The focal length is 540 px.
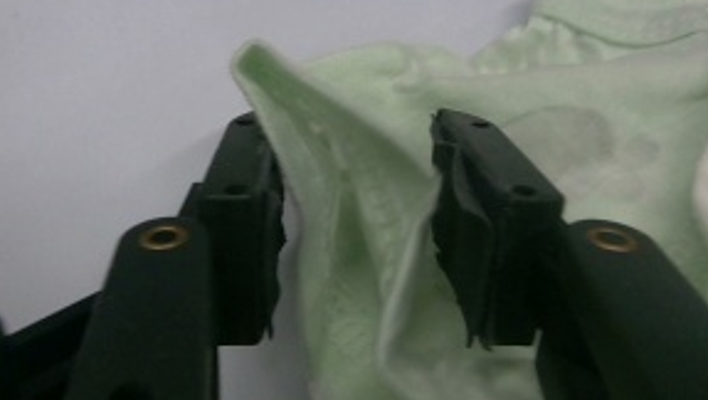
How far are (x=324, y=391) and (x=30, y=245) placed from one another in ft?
0.252

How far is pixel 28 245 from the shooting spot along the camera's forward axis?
118mm

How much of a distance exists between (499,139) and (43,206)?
103 mm

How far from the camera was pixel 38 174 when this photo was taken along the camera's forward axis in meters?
0.126

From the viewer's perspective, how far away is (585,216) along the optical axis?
10.1cm

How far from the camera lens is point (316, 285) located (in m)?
0.097

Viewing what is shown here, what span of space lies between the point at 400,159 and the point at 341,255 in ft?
0.075

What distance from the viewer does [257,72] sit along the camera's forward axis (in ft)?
0.392

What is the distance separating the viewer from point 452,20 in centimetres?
13.9

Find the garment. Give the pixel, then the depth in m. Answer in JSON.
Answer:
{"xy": [351, 183], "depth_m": 0.106}

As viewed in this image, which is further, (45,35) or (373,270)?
(45,35)

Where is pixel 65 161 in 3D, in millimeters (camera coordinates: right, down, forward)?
(-71, -9, 127)

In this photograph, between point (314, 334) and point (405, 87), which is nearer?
point (314, 334)

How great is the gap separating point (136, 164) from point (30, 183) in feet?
0.087

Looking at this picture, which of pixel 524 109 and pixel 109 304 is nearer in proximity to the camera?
pixel 109 304

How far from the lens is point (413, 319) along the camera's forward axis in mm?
96

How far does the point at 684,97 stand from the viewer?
0.368 feet

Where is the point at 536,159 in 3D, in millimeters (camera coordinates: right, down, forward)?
(36, -8, 107)
